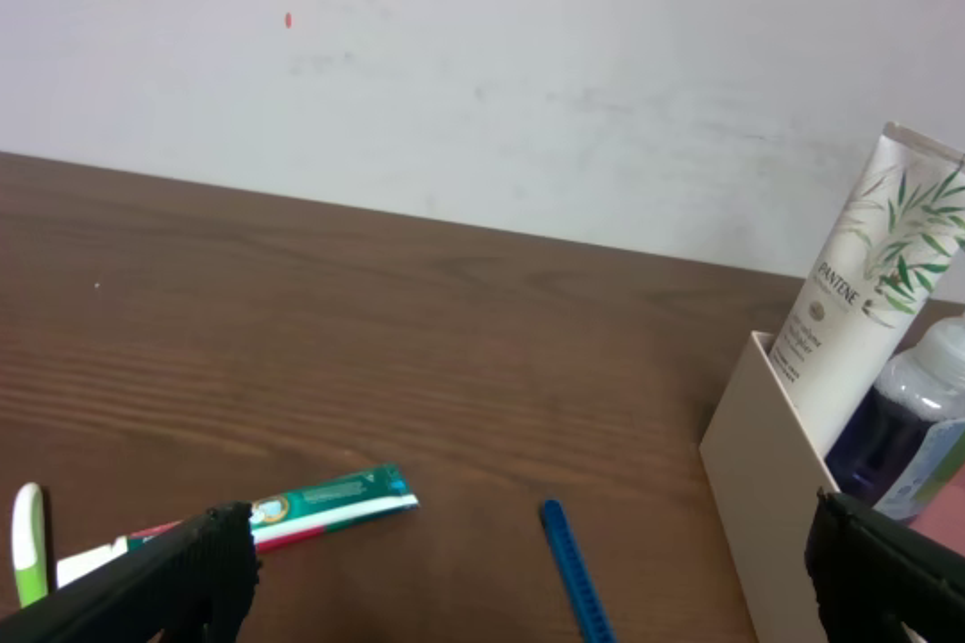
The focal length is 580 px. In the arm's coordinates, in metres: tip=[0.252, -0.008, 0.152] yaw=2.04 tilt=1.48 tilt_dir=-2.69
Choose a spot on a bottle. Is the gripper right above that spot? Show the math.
Bottle: at (935, 402)
Spot straight below the gripper: below the picture
Offset right in the picture ≈ 0.216 m
Offset up in the picture ≈ 0.155 m
Picture right, in the arm's axes = (cos(yaw), sin(yaw)) = (cos(2.04), sin(2.04)) = (-0.452, 0.892)
Picture up, in the arm's axes = (-sin(yaw), cos(yaw)) = (-0.892, -0.452)
Move = offset right × picture right + offset up × picture up = 0.216 × (-0.452, 0.892) + 0.155 × (-0.892, -0.452) = (-0.236, 0.123) m
Goal = tip + move = (0.252, -0.008) + (-0.236, 0.123) = (0.016, 0.115) m
Distance to move = √((-0.236)² + 0.123²) = 0.266 m
Lined up (within 0.02 m)? 0.266 ≥ 0.02, so no
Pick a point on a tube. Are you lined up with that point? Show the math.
Tube: at (928, 188)
Spot straight below the gripper: below the picture
Offset right in the picture ≈ 0.160 m
Offset up in the picture ≈ 0.165 m
Picture right, in the arm's axes = (cos(yaw), sin(yaw)) = (cos(2.04), sin(2.04)) = (-0.452, 0.892)
Picture up, in the arm's axes = (-sin(yaw), cos(yaw)) = (-0.892, -0.452)
Move = offset right × picture right + offset up × picture up = 0.160 × (-0.452, 0.892) + 0.165 × (-0.892, -0.452) = (-0.220, 0.068) m
Goal = tip + move = (0.252, -0.008) + (-0.220, 0.068) = (0.032, 0.060) m
Distance to move = √((-0.220)² + 0.068²) = 0.230 m
Lined up (within 0.02 m)? 0.230 ≥ 0.02, so no
